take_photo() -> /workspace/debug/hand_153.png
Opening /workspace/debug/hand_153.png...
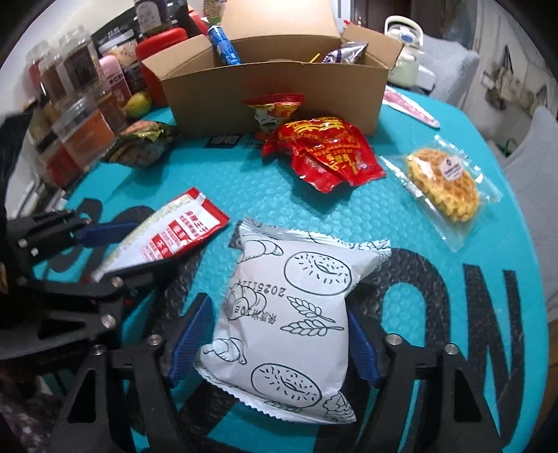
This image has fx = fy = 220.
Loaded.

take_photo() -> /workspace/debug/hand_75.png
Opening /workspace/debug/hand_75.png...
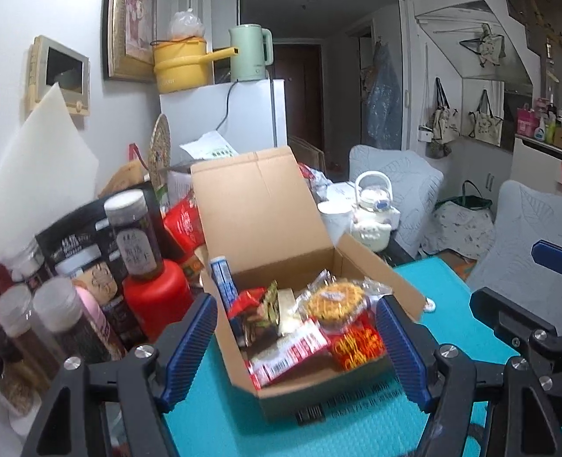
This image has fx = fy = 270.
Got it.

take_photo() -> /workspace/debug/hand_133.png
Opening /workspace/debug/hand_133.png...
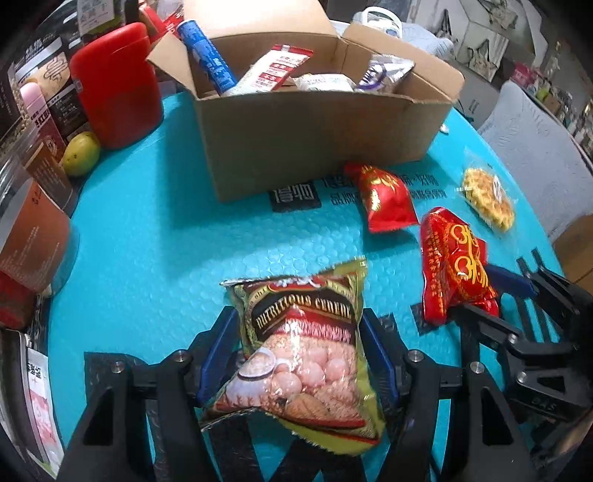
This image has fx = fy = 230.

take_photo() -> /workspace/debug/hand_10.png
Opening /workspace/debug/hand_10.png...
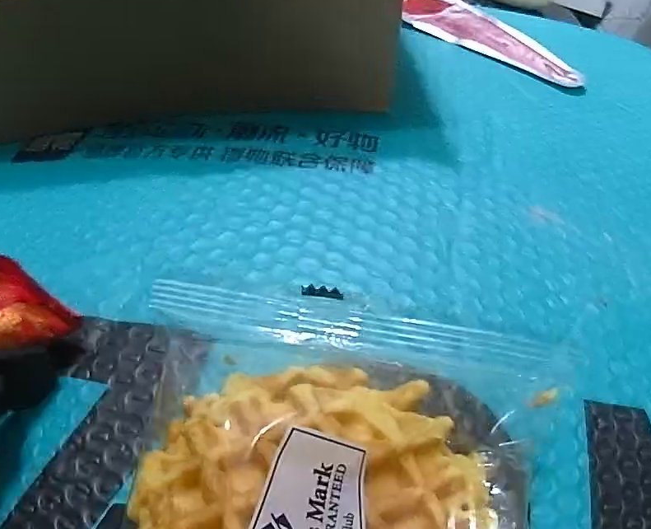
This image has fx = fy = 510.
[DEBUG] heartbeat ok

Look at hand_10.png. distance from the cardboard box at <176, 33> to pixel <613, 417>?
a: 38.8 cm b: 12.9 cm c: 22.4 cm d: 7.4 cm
c
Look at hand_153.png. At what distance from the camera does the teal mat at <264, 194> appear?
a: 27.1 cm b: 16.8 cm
b
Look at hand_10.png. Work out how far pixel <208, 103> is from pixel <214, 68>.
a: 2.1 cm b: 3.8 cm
a
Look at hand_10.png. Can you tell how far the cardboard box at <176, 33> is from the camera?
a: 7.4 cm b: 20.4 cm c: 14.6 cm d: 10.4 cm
b
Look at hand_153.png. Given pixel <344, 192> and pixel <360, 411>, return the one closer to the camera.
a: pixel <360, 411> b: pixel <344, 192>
a
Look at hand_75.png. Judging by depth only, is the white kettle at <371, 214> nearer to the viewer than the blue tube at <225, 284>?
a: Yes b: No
b
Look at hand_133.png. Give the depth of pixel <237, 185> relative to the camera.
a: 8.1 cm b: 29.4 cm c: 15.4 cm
c
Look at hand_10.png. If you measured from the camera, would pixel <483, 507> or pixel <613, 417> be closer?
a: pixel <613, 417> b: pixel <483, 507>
b
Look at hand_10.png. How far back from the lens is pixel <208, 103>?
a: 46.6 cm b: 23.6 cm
b
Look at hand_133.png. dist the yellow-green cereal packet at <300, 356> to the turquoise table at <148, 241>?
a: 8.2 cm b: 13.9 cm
b
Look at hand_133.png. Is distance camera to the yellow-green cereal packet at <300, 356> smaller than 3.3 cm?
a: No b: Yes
a
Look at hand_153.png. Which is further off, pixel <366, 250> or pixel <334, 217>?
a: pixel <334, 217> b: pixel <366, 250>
a
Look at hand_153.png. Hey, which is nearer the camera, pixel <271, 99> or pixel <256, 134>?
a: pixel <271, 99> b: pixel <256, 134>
a
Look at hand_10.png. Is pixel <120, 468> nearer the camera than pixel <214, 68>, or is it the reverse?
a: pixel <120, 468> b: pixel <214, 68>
a
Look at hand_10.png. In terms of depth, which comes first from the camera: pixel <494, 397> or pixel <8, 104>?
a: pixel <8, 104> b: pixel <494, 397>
b
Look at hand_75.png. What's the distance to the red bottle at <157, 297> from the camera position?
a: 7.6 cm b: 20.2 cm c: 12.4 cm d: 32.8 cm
d
